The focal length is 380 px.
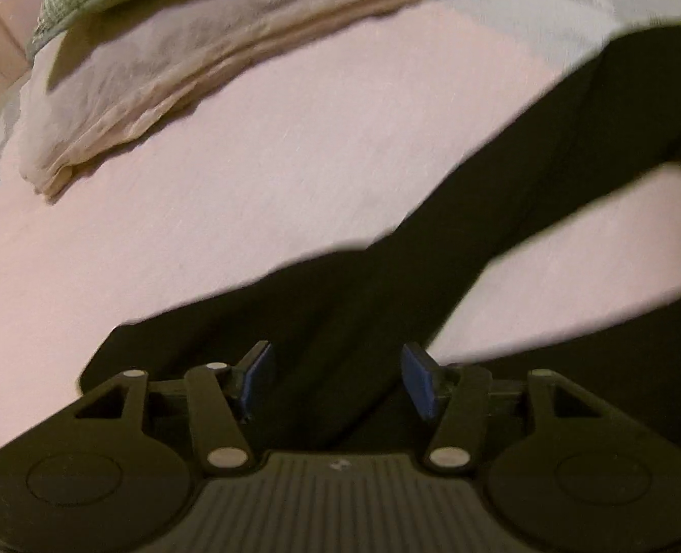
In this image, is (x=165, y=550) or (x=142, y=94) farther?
(x=142, y=94)

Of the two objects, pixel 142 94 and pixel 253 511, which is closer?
pixel 253 511

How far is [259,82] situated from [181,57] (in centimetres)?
10.9

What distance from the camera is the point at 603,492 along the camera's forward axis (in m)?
0.047

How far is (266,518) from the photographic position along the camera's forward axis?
52mm

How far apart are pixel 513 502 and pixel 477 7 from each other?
0.572 m

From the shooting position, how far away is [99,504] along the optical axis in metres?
0.047

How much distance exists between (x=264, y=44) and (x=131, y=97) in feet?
0.607

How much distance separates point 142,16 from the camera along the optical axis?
345mm

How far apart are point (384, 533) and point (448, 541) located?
0.010m

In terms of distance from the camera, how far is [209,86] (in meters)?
0.430

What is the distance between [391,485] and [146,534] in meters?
0.043

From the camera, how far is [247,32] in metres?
0.389

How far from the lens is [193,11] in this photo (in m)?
0.358

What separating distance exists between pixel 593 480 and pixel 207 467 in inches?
2.92

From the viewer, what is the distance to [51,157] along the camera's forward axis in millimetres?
383

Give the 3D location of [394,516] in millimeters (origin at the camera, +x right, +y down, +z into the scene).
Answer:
(9, 39, 53)

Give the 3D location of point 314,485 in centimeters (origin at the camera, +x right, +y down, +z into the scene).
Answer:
(-0.5, 3.7, 6.0)

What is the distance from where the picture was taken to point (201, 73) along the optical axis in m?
0.411

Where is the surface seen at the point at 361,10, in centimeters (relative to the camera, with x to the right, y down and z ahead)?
(2.5, -35.4, 41.3)
